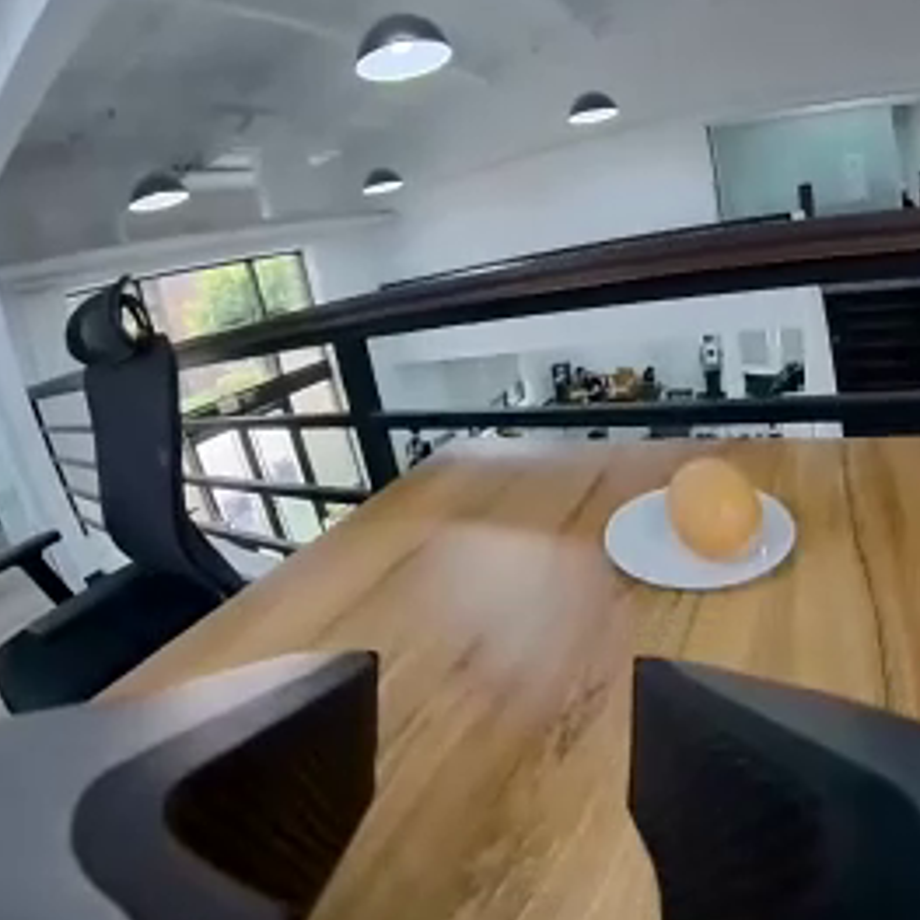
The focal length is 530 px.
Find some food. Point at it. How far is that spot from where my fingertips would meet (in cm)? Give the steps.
Where the fingertips would meet: at (470, 648), depth ≈ 10.7 cm
Food: at (715, 512), depth ≈ 38.0 cm
Forward = object depth - fingertip depth = 38.0 - 10.7 = 27.3 cm
Right of the fingertips ≈ 16.7 cm
Down from the fingertips ≈ 3.2 cm
Total distance = √(forward² + right² + down²) = √(27.3² + 16.7² + 3.2²) = 32.2 cm
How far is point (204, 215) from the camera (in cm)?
529.4
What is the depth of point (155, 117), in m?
4.41
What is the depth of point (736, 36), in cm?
472.0
